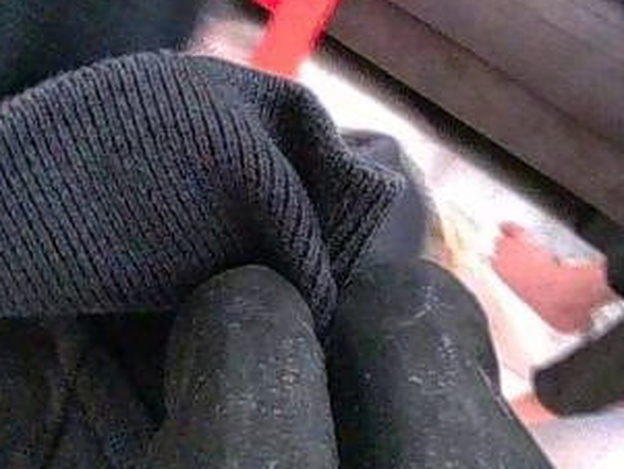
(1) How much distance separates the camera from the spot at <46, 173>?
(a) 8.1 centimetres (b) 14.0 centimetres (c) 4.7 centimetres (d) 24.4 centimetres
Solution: a
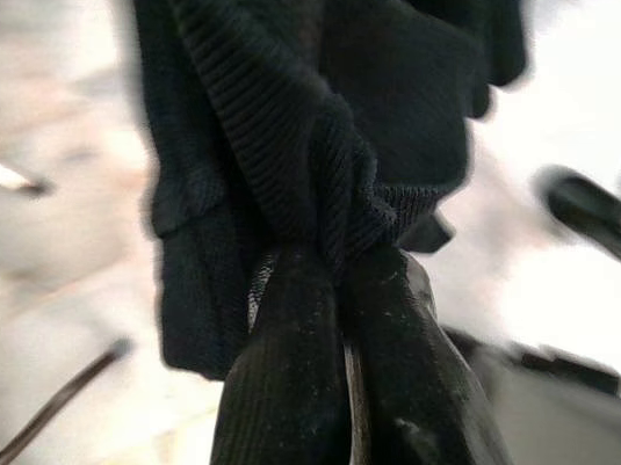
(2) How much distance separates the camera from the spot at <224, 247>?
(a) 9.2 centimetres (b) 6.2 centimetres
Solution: a
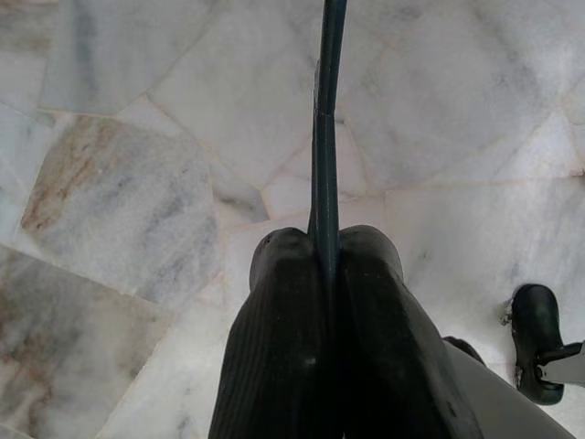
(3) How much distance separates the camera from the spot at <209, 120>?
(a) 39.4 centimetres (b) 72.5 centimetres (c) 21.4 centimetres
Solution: b
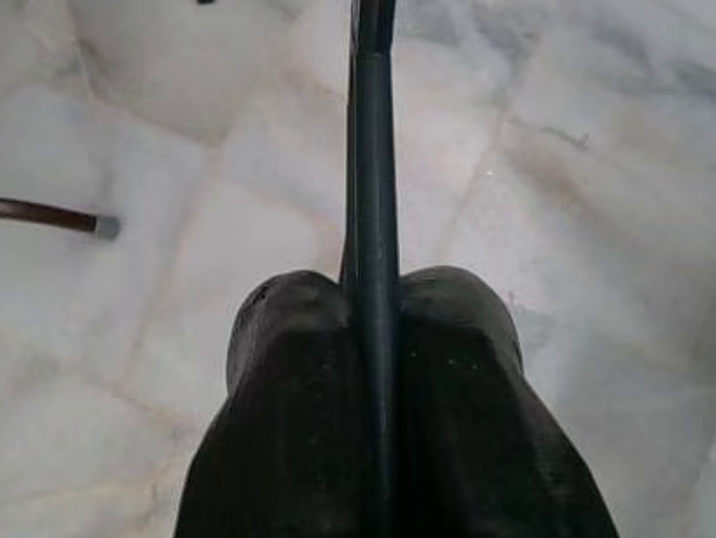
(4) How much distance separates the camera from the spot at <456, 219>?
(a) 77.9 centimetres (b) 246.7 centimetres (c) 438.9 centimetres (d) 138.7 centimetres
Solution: a
